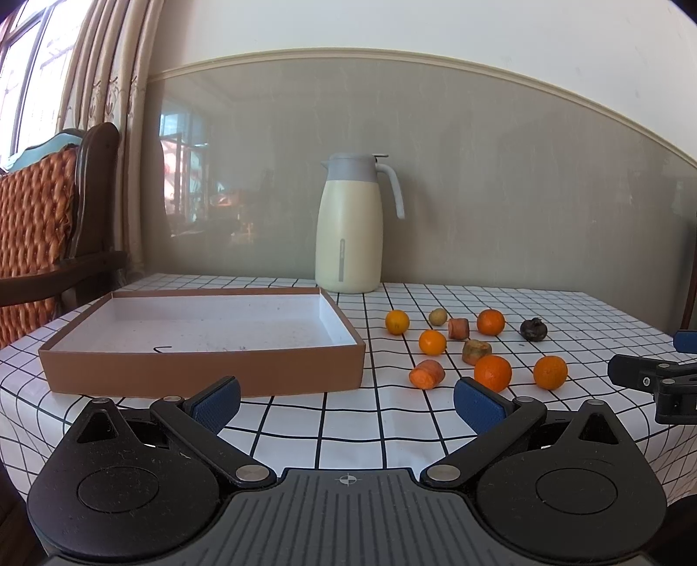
Q: How much extra depth does the spot at 296,229 have over the spot at 341,377 in millimeters? A rough figure will do.
A: 448 mm.
Q: Camera-wise, the spot at 247,329 or the spot at 126,66, which is closer?
A: The spot at 247,329.
Q: Is the spot at 484,51 at a shallower depth than the spot at 609,270? Reply YES or NO.
A: YES.
